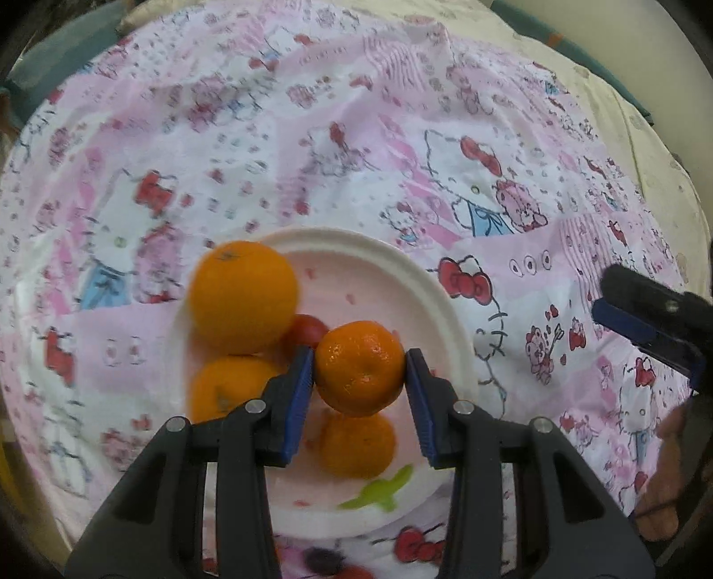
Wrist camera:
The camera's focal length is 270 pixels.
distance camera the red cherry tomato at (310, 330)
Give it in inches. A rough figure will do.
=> 6 inches.
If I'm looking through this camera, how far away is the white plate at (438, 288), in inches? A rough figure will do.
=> 7 inches.
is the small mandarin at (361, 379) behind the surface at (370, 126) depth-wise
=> Nope.
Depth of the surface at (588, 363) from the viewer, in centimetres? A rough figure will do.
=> 19 centimetres.
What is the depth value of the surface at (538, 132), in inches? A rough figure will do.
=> 12 inches.
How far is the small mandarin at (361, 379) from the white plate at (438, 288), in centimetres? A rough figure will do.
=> 9 centimetres.
